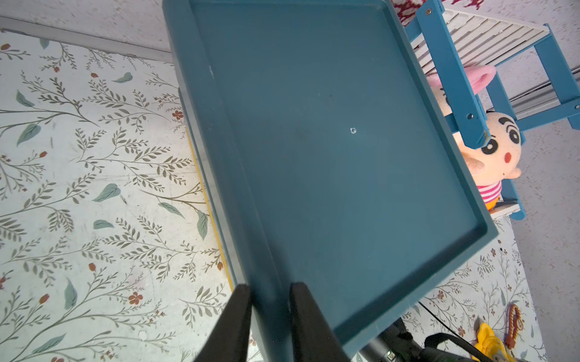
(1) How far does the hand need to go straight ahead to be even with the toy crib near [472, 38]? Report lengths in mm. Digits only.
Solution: 292
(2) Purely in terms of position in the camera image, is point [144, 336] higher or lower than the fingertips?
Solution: lower
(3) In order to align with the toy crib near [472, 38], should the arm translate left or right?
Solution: right
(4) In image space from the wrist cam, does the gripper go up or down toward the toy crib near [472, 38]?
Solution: up
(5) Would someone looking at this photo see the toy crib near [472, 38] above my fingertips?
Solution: yes
